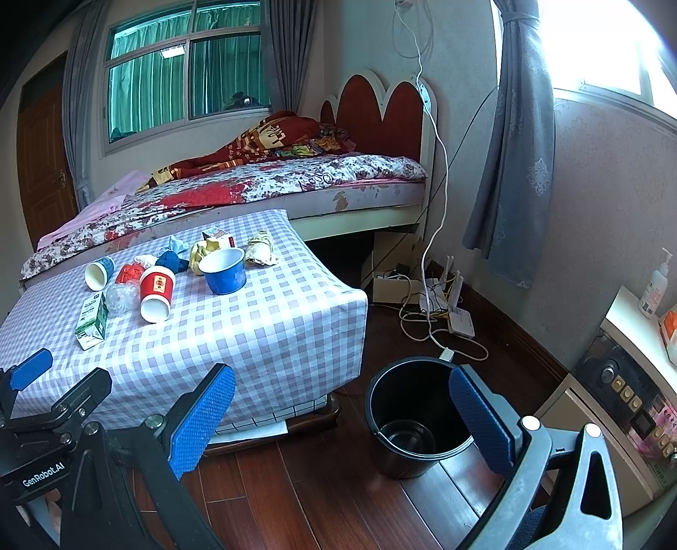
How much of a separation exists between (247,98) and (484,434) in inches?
101.94

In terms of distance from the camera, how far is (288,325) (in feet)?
1.203

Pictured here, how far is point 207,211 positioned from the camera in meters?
0.750

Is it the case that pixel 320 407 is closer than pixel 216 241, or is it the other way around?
pixel 216 241

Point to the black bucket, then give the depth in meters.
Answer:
(417, 406), 0.597 meters

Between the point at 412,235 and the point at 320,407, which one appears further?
the point at 412,235

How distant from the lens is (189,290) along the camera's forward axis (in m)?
0.420

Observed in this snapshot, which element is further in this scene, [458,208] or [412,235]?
[412,235]

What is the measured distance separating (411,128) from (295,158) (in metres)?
0.743

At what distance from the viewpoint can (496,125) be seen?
1.830 feet

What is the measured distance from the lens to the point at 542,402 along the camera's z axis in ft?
2.062

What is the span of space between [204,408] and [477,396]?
4.15 inches

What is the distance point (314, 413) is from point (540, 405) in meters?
0.742

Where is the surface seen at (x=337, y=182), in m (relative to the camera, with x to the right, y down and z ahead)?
(-0.010, -0.410, 0.916)

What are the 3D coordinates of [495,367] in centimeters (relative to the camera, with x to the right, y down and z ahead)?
(54.8, 26.9, 77.6)

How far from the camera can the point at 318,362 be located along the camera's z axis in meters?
0.437

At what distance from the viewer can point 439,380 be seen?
1.763 feet

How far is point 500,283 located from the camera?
887 millimetres
